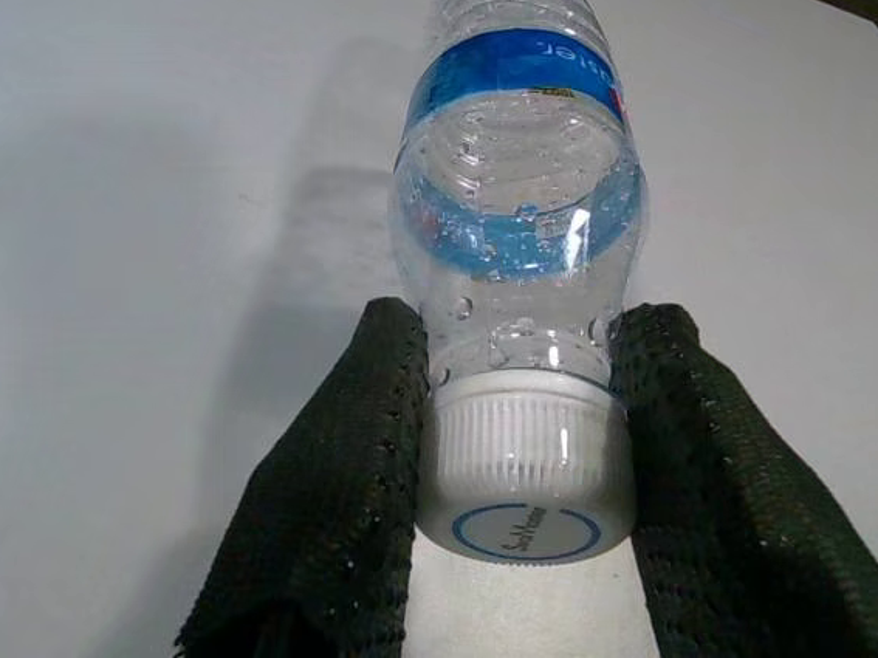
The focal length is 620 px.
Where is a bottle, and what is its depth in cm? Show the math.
Location: (519, 192)
Endpoints: (397, 252), (634, 252)
Size in the image = 634 - 397 = 237 px
Physical size ~ 4.4 cm
Depth = focal length * physical size / size in the image = 620 * 4.4 / 237 = 11.5 cm
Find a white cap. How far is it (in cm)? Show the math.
Location: (525, 448)
Endpoints: (421, 466), (631, 466)
Size in the image = 631 - 421 = 210 px
Physical size ~ 2.7 cm
Depth = focal length * physical size / size in the image = 620 * 2.7 / 210 = 8.0 cm
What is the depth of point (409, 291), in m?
0.11
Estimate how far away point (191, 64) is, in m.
0.23
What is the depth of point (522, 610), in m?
0.14
